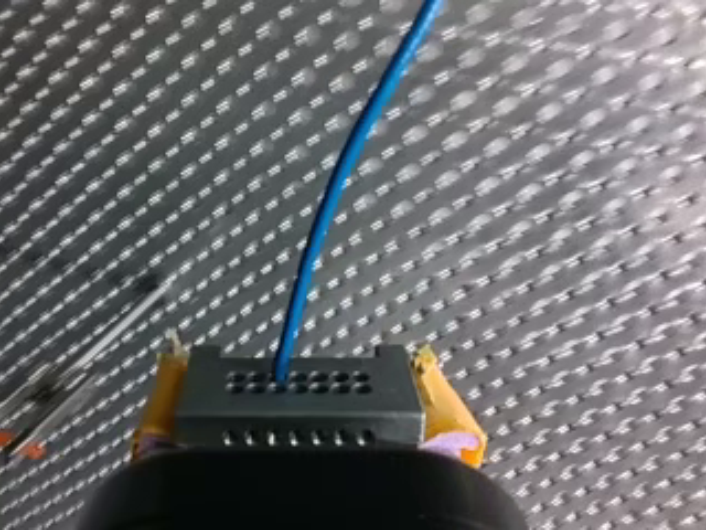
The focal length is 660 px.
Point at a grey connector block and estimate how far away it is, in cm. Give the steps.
Position in the image: (345, 403)
Endpoints: (182, 397), (418, 397)
Size in pixels = 418 - 182 = 236 px
Real size ≈ 4.0 cm
Distance from the camera = focal length * real size / size in pixels = 660 * 4.0 / 236 = 11.2 cm
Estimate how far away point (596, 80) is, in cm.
30.4
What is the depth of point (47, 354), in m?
0.460
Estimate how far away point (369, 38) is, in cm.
32.3
